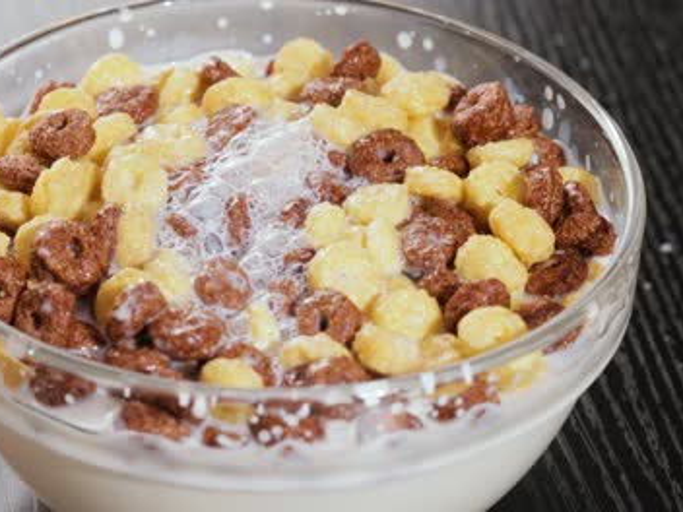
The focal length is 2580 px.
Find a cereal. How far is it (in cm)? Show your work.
Position in the image: (326, 373)
Edge pixels: (284, 377), (363, 369)
Size in pixels = sqrt((363 - 284)**2 + (377 - 369)**2) = 79 px
Physical size ~ 1.4 cm
Depth = focal length * physical size / size in pixels = 2580 * 1.4 / 79 = 45.7 cm
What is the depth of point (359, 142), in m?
0.524
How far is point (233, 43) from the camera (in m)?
0.587
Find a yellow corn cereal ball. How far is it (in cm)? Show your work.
Position in the image: (491, 262)
Edge pixels: (458, 249), (526, 278)
Size in pixels = sqrt((526 - 458)**2 + (278 - 249)**2) = 74 px
Physical size ~ 1.4 cm
Depth = focal length * physical size / size in pixels = 2580 * 1.4 / 74 = 48.8 cm
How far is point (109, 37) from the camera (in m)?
0.577
